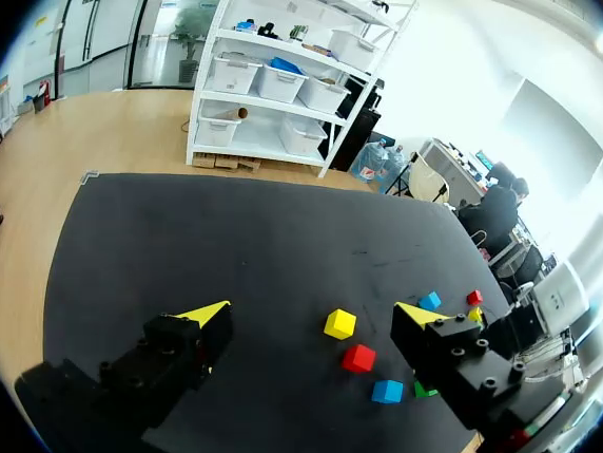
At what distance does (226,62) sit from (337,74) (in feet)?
3.447

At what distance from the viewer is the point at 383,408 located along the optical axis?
0.221 metres

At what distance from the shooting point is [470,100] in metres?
2.157

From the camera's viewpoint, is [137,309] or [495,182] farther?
[495,182]

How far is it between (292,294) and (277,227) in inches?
4.79

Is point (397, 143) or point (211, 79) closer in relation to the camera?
point (211, 79)

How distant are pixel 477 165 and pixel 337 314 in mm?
3293

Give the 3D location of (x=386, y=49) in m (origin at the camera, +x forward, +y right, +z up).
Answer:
(1.101, 0.577, 1.244)

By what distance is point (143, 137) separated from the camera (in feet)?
4.556

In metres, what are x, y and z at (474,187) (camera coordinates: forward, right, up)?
(1.920, 1.952, 0.440)

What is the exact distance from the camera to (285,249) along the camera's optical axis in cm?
35.3

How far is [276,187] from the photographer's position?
445 millimetres

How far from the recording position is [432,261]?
1.625ft

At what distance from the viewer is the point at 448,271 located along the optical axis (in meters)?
0.494

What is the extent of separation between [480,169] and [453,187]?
0.502 metres

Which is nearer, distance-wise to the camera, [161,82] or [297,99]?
[297,99]

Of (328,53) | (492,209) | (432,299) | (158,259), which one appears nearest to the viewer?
(158,259)

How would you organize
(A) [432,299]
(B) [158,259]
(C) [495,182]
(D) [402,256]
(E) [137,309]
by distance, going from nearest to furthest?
(E) [137,309]
(B) [158,259]
(A) [432,299]
(D) [402,256]
(C) [495,182]

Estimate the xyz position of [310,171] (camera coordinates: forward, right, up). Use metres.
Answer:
(1.877, 0.075, 0.473)

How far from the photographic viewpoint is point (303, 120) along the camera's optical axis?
1647mm

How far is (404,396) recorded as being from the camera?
23.9 cm

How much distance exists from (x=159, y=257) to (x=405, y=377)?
0.406 meters

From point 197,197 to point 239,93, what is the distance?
3.688ft
